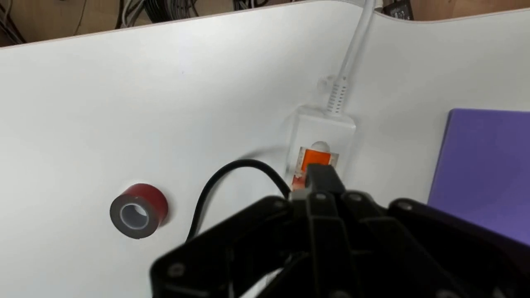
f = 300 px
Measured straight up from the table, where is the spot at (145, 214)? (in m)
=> It's 0.021 m up.
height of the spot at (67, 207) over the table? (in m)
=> Its height is 0.000 m.
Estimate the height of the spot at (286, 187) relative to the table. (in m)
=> It's 0.031 m up.
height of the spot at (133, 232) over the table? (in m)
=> It's 0.026 m up.
